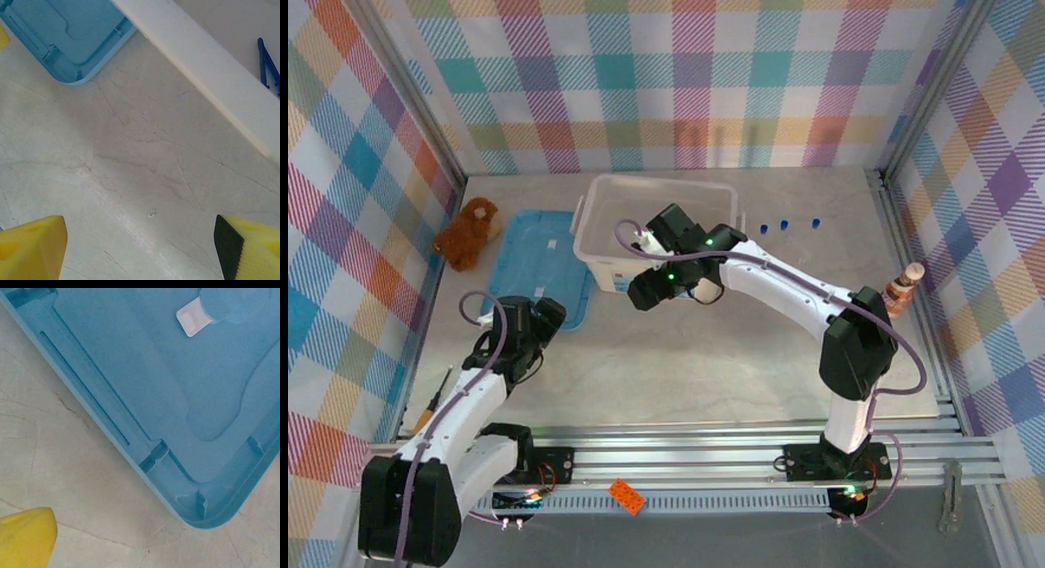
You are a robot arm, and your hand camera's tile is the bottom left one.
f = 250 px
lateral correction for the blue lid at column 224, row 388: Right
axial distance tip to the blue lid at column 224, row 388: 0.11 metres
